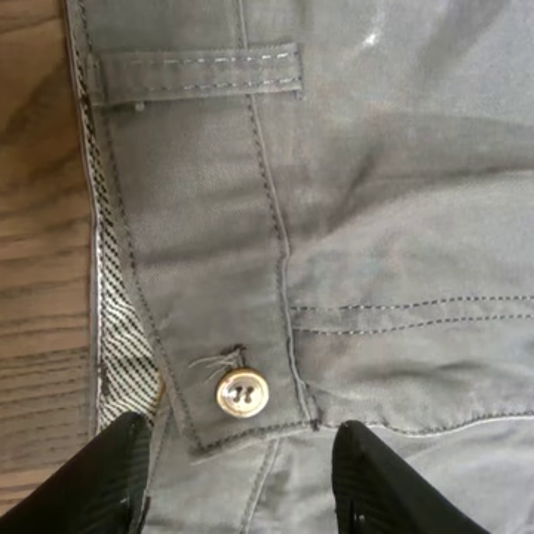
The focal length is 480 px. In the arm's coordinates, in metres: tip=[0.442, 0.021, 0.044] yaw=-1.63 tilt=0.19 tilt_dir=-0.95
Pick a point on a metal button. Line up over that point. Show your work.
Metal button: pixel (241, 387)
Going straight down, the gripper lands at: (216, 325)
Error right in the image ≈ 0.007 m
Error up in the image ≈ -0.022 m
Image right, in the arm's axes = (cos(yaw), sin(yaw)) = (cos(-1.63), sin(-1.63)) = (-0.059, -0.998)
Image up, in the arm's axes = (-sin(yaw), cos(yaw)) = (0.998, -0.059)
Move = error right × image right + error up × image up = 0.007 × (-0.059, -0.998) + (-0.022) × (0.998, -0.059) = (-0.022, -0.006) m
Target = tip + move = (0.442, 0.021) + (-0.022, -0.006) = (0.420, 0.015) m
Distance to move = √((-0.022)² + (-0.006)²) = 0.023 m
Lined up before the move (within 0.02 m)? 0.023 ≥ 0.02, so no
